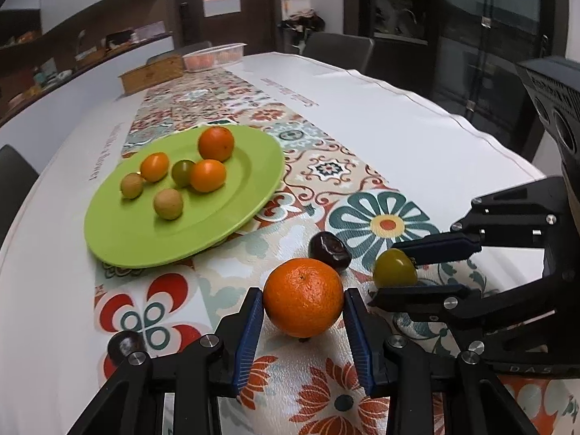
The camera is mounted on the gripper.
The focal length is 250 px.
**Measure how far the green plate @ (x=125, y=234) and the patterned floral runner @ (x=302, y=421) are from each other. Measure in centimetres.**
Around 20.1 cm.

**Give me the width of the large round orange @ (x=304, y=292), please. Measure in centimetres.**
Around 3.8 cm.

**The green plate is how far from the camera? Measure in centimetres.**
Around 18.3 cm.

